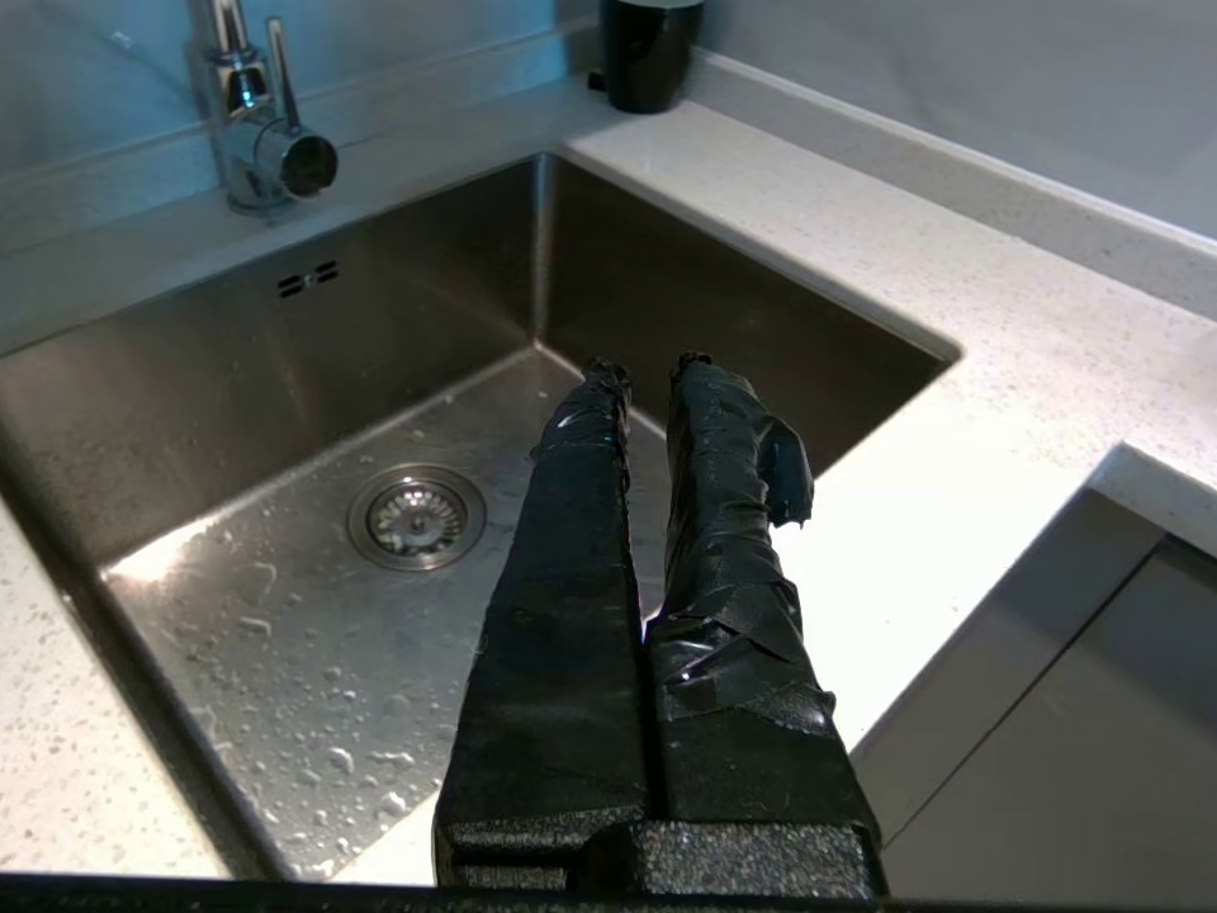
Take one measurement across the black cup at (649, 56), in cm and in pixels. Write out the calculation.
Real span ≈ 7.7 cm
Opposite edges: (604, 56), (691, 56)
Apparent span = 691 − 604 = 87 px
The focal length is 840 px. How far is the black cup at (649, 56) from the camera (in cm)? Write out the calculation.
Depth = focal length × real span / apparent span = 840 × 7.7 / 87 = 74.3 cm
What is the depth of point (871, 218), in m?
0.632
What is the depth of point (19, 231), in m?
0.555
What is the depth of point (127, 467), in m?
0.591
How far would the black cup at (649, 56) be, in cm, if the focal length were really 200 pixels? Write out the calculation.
Depth = focal length × real span / apparent span = 200 × 7.7 / 87 = 17.7 cm
